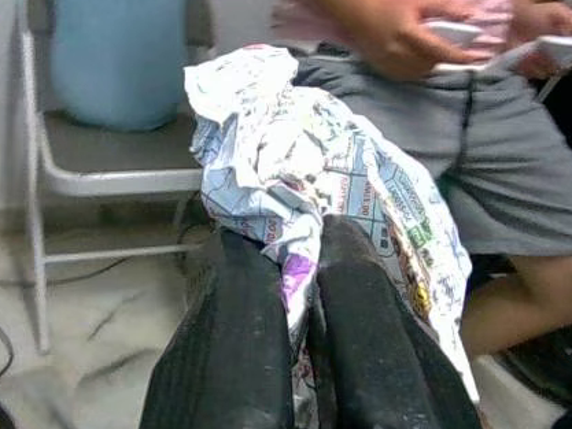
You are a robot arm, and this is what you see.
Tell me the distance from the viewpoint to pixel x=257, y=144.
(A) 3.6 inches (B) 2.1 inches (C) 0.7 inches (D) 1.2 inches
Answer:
(A) 3.6 inches
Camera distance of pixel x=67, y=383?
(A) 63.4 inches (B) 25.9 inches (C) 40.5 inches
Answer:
(C) 40.5 inches
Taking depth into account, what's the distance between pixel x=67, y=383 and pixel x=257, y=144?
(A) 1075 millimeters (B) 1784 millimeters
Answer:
(A) 1075 millimeters
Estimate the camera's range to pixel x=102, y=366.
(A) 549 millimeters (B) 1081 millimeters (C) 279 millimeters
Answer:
(B) 1081 millimeters
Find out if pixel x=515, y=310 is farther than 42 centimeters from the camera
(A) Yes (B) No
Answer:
(A) Yes
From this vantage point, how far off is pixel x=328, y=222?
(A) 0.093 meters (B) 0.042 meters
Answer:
(A) 0.093 meters
